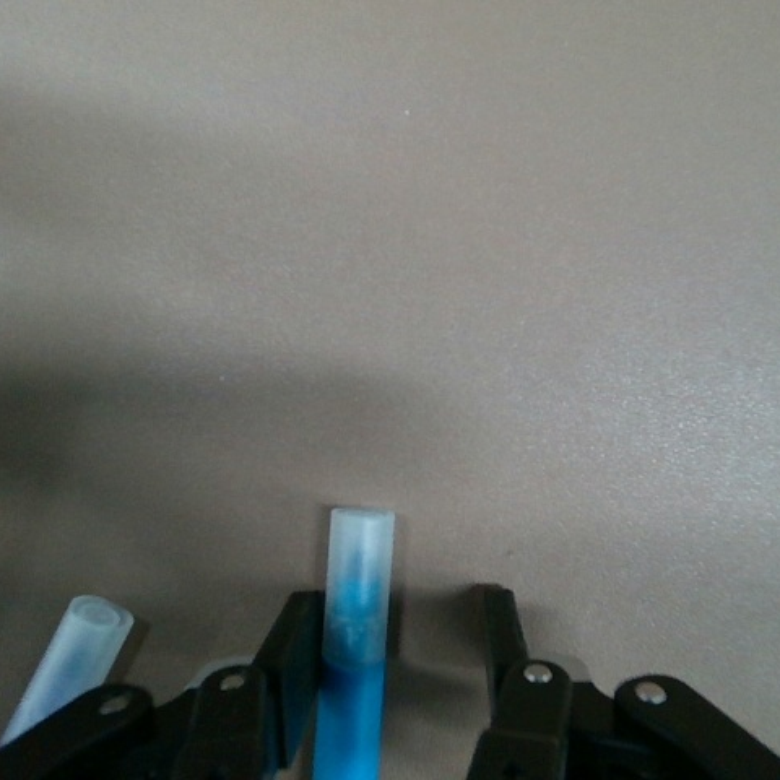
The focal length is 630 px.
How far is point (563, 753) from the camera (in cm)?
8.9
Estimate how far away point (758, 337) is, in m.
0.156
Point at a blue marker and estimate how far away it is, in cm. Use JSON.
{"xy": [350, 706], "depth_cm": 14.0}
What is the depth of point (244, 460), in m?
0.156
